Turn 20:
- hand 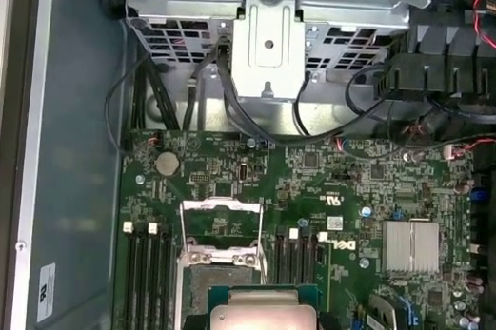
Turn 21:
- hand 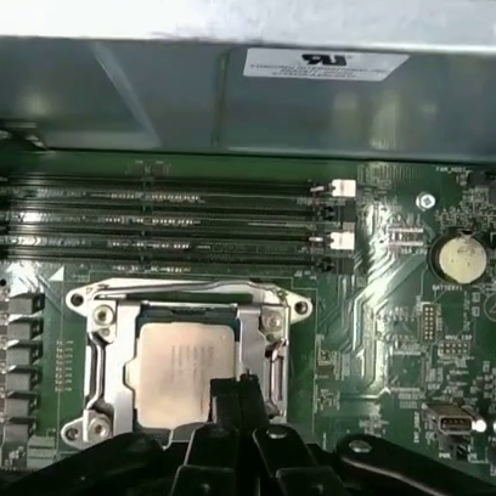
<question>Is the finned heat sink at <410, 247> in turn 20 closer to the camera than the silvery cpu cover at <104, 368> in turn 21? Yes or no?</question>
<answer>no</answer>
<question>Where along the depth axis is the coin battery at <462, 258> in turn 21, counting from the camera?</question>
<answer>19.9cm</answer>
